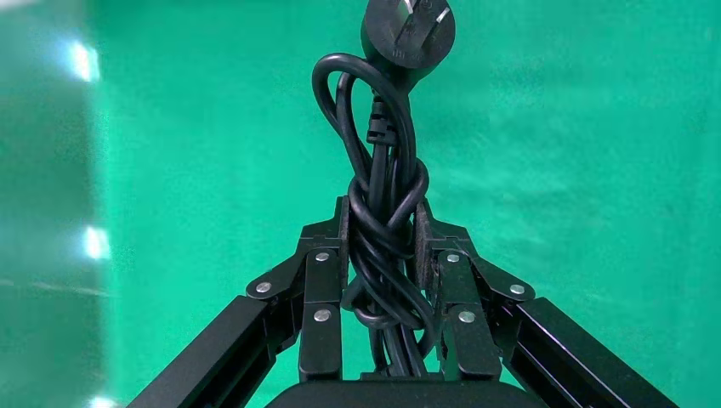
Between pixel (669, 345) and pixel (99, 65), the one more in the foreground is pixel (669, 345).
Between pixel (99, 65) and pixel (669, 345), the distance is 52.3 cm.
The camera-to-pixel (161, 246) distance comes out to 34.6 cm.
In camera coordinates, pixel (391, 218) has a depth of 15.2 cm.
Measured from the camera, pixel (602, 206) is 26.6 cm away.
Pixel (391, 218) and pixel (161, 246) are 28.1 cm apart.
